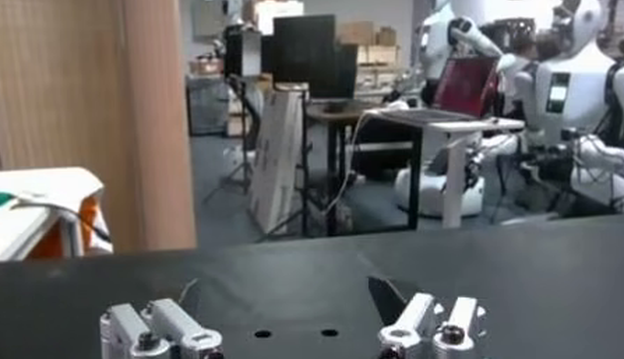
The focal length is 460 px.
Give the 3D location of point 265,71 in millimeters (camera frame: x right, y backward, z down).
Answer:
(-303, -2954, -695)

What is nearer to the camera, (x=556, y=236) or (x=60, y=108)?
(x=556, y=236)

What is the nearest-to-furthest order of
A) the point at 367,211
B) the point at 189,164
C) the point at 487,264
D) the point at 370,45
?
the point at 487,264, the point at 189,164, the point at 367,211, the point at 370,45

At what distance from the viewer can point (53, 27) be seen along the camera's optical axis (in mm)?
1528

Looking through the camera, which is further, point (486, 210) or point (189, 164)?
point (486, 210)

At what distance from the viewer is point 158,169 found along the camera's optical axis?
5.500 ft

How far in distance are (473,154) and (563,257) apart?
1603mm

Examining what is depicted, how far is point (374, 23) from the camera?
6.452 meters

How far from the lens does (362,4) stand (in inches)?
250.23

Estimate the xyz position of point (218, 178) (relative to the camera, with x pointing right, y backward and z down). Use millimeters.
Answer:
(-840, -4037, -13)

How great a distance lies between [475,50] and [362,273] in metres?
2.620

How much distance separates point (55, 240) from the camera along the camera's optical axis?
1082 mm

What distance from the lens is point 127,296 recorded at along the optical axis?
1.619 feet

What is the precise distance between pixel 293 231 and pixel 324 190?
306mm

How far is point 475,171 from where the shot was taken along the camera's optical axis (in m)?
2.141

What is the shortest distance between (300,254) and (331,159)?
5.916 ft

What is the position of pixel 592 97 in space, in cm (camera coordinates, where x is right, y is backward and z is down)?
(107.6, -186.4, -31.8)

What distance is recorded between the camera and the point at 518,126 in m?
1.782

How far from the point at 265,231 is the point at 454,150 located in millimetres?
1308

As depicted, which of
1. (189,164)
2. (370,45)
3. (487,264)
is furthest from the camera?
(370,45)

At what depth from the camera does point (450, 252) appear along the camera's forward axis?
2.056 feet

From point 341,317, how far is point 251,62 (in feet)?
8.869

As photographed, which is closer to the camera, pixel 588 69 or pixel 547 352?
pixel 547 352
